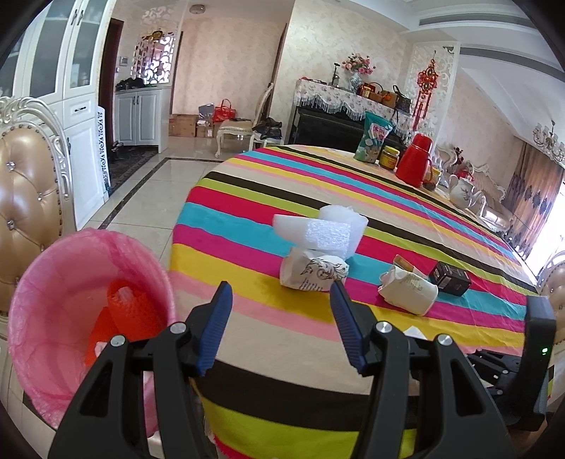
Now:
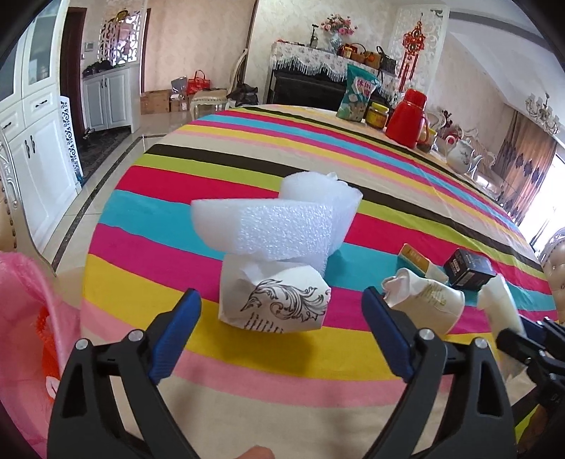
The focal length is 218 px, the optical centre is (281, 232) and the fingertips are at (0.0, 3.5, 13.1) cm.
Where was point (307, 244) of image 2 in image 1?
[336, 243]
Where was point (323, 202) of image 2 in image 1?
[345, 222]
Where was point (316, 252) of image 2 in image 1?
[340, 249]
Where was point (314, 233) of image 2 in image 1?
[340, 238]
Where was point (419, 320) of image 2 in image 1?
[403, 299]
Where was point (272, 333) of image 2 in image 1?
[315, 292]
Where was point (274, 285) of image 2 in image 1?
[320, 260]
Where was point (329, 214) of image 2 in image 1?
[348, 228]
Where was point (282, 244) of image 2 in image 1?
[324, 241]
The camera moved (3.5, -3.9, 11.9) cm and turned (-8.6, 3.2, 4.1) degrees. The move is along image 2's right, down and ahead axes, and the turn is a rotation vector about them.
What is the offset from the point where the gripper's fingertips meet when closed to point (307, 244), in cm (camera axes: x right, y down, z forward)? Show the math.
In image 1: (336, 243)
Lens distortion: small
With the camera's turn undone = (336, 243) rotated by (8.6, -3.2, -4.1) degrees = (323, 207)
Shift in y = 207 − 244 = -37 px
Pixels from centre = 207 − 232 = -25 px
Depth = (focal length × move down − pixels from centre × move ahead) / shift = (218 × (-3.9) − (-25) × 11.9) / (-37) = (-850.2 − (-297.5)) / (-37) = -552.7 / (-37) = 14.9 cm
Right of the camera = (x − centre x) × depth / focal length = (307 − 281) × 14.9 / 218 = 1.8 cm
Down from the camera = (y − centre y) × depth / focal length = (244 − 232) × 14.9 / 218 = 0.8 cm
Offset = (right, down, depth) − fingertips = (1.8, 0.8, 14.9) − (0.0, 3.5, 13.1) = (1.8, -2.7, 1.8) cm
Is that point where the fingertips would close? no
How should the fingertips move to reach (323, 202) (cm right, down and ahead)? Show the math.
In image 1: (345, 222)
Lens distortion: small
With the camera's turn undone = (345, 222) rotated by (8.6, -3.2, -4.1) degrees = (331, 185)
Shift in y = 185 − 202 = -17 px
Pixels from centre = 185 − 232 = -47 px
Depth = (focal length × move down − pixels from centre × move ahead) / shift = (218 × (-3.9) − (-47) × 11.9) / (-17) = (-850.2 − (-559.3)) / (-17) = -290.9 / (-17) = 17.1 cm
Right of the camera = (x − centre x) × depth / focal length = (323 − 281) × 17.1 / 218 = 3.3 cm
Down from the camera = (y − centre y) × depth / focal length = (202 − 232) × 17.1 / 218 = -2.4 cm
Offset = (right, down, depth) − fingertips = (3.3, -2.4, 17.1) − (0.0, 3.5, 13.1) = (3.3, -5.9, 4.0) cm
Is that point where the fingertips would close? no
